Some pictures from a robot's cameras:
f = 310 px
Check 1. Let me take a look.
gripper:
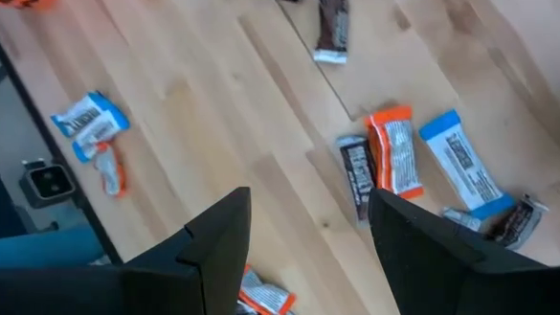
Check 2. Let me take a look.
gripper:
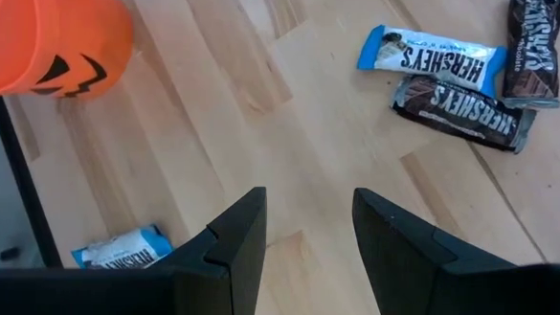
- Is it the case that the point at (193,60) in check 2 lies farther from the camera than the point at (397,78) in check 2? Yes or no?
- yes
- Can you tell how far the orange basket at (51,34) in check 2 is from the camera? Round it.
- 21 centimetres
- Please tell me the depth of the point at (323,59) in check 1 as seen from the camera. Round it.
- 29 centimetres
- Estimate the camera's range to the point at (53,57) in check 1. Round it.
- 42 centimetres
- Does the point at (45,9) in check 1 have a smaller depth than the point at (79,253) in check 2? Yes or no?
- no
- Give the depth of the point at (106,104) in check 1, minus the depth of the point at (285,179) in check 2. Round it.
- 15 centimetres
